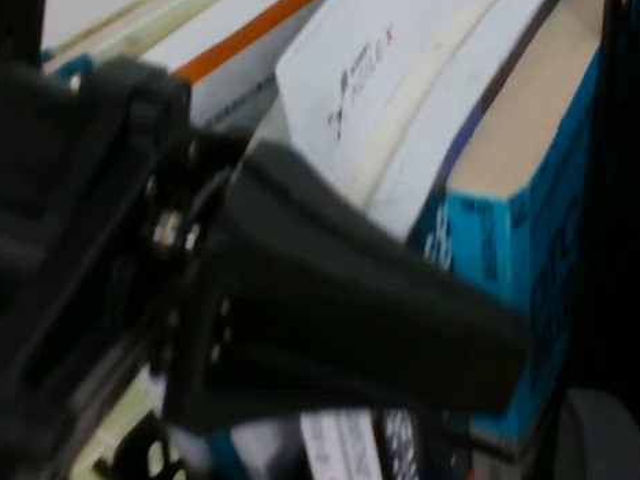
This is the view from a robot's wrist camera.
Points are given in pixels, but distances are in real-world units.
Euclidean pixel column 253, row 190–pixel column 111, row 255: 4.2 centimeters
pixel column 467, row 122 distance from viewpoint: 25.4 centimeters
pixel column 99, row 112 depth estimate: 21.8 centimeters
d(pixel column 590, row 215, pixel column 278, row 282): 13.7 centimeters
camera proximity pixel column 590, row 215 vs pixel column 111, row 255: pixel column 111, row 255
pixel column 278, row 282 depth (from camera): 21.9 centimeters
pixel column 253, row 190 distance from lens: 22.7 centimeters
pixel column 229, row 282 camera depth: 22.1 centimeters
